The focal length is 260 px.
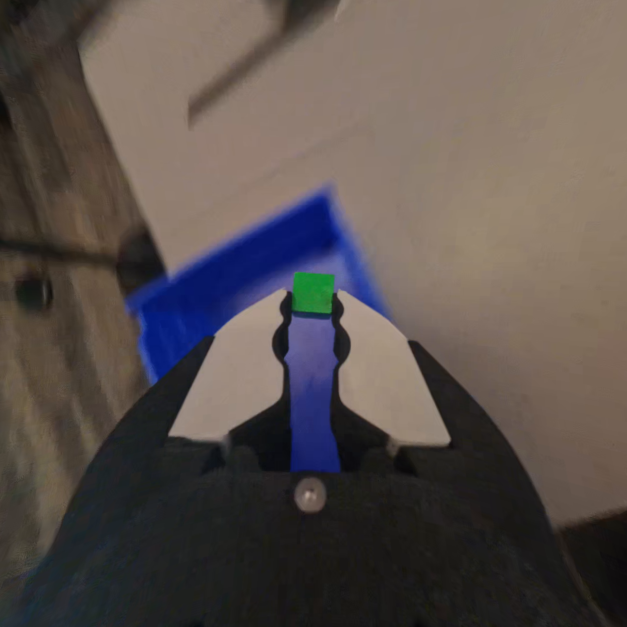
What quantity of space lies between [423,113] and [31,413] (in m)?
2.178

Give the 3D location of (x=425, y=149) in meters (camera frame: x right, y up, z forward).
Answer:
(0.116, 0.171, 0.274)

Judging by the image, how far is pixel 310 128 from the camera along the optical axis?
0.300 meters

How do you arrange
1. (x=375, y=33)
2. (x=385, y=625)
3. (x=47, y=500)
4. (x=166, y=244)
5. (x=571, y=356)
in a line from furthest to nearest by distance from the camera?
(x=47, y=500)
(x=166, y=244)
(x=375, y=33)
(x=571, y=356)
(x=385, y=625)

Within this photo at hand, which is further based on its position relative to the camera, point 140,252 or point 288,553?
point 140,252

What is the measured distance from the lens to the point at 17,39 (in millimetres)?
1341

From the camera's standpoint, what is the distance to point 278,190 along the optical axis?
31.3 centimetres

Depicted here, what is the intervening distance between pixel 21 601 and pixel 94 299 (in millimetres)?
1793

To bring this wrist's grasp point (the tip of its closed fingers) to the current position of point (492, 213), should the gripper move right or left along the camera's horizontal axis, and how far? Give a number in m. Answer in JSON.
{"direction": "right", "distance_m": 0.181}

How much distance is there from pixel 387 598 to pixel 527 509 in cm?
3.4

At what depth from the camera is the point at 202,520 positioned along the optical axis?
0.045 meters

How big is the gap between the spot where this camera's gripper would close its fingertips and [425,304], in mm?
184

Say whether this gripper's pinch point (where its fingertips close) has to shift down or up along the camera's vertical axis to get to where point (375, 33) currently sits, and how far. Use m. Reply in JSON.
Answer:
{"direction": "up", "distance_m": 0.285}

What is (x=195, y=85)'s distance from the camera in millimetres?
328

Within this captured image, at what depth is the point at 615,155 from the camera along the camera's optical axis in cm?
23.9

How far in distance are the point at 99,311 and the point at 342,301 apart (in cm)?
161.0

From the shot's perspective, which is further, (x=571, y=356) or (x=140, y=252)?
(x=140, y=252)

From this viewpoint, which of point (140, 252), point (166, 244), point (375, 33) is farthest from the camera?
point (140, 252)

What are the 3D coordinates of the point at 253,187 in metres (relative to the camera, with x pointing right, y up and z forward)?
(-0.072, 0.152, 0.319)

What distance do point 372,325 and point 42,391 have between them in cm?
203.5

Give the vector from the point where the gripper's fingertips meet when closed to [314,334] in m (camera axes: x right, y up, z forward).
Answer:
(0.002, -0.035, 0.164)

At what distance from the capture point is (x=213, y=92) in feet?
1.061

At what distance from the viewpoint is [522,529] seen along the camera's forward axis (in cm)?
4.9

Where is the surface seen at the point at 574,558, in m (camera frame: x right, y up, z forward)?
(0.304, -0.285, 0.306)

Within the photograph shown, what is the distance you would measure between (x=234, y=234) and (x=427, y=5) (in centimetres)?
30.7

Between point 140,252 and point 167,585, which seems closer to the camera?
point 167,585

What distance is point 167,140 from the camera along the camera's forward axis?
34.2 cm
